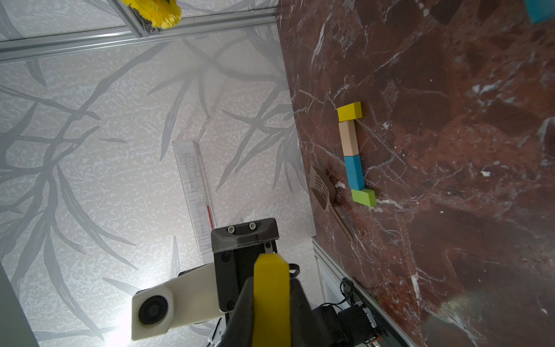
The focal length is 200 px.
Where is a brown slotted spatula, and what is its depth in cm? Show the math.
Location: (322, 188)
Endpoints: (311, 166), (351, 241)
Span in pixels = sqrt((351 - 311)^2 + (241 - 166)^2) = 85 px
True span: about 19.5 cm
Distance = focal length * true span / span in pixels = 200 * 19.5 / 85 = 45.9 cm
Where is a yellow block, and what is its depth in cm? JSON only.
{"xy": [349, 112], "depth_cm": 33.4}
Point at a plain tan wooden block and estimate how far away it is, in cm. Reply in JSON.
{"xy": [347, 133], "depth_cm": 35.0}
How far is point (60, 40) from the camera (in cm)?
51.6
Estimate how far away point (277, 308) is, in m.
0.080
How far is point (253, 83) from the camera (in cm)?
64.9
